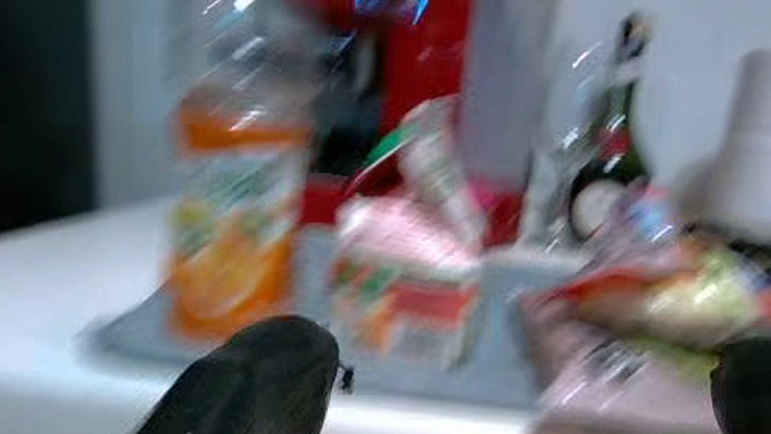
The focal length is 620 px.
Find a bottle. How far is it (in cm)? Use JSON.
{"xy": [240, 48], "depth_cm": 24.3}
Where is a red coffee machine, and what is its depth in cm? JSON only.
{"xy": [436, 11], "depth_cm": 51.8}
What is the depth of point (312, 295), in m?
0.292
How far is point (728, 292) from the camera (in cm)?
26.5
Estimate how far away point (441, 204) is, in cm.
28.5
